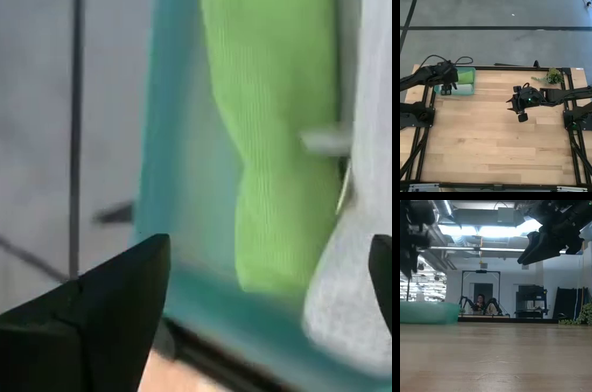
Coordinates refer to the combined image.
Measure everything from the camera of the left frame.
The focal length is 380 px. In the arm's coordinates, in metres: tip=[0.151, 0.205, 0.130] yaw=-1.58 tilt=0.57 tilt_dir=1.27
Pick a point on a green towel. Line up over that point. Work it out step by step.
Green towel: pixel (268, 124)
Where the gripper would land: (354, 195)
Offset right in the image ≈ -0.055 m
Offset up in the image ≈ 0.033 m
Image right, in the arm's axes = (cos(yaw), sin(yaw)) = (cos(-1.58), sin(-1.58)) = (-0.009, -1.000)
Image up, in the arm's axes = (-sin(yaw), cos(yaw)) = (1.000, -0.009)
Move = offset right × image right + offset up × image up = -0.055 × (-0.009, -1.000) + 0.033 × (1.000, -0.009) = (0.033, 0.055) m
New position = tip + move = (0.151, 0.205) + (0.033, 0.055) = (0.184, 0.260) m
Distance to move = √(0.033² + 0.055²) = 0.064 m
Already lined up (within 0.02 m)? 0.064 ≥ 0.02, so no
